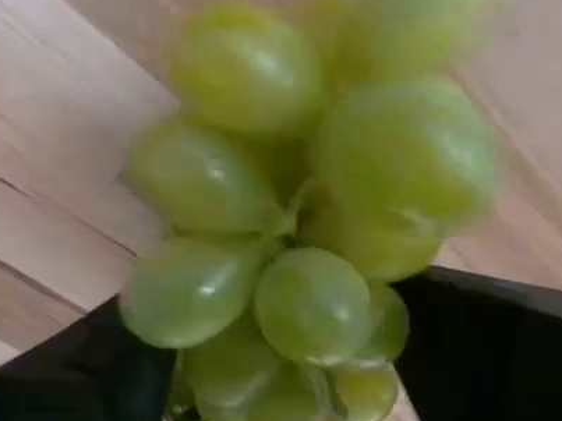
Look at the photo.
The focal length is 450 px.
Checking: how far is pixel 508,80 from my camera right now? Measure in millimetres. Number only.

109

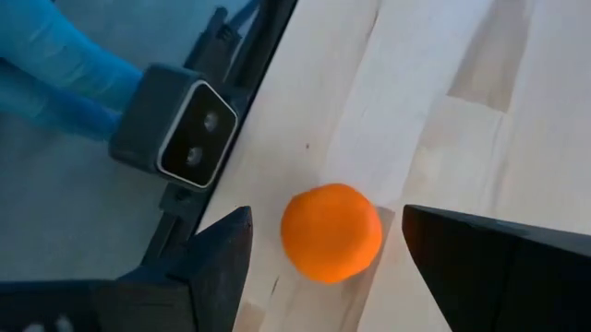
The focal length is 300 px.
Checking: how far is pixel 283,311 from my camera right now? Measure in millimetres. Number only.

146

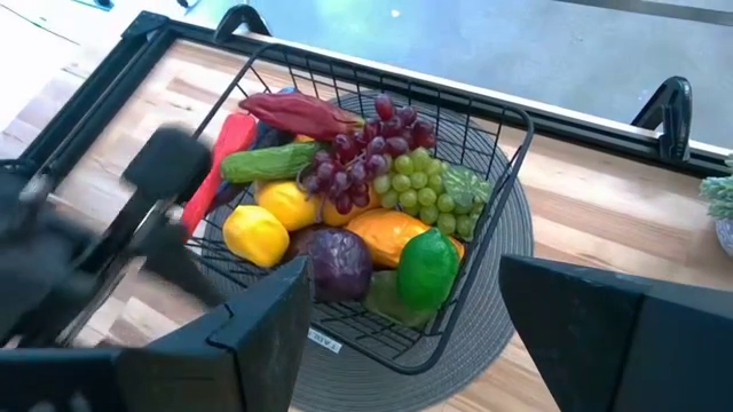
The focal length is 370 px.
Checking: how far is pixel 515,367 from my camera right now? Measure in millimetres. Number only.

342

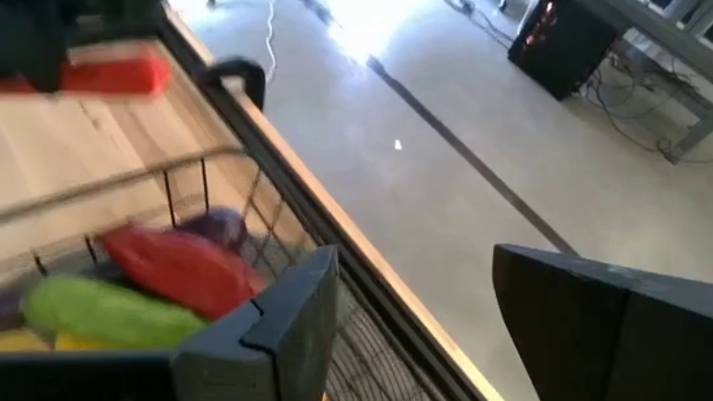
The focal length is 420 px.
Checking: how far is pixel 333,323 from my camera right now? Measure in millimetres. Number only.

94

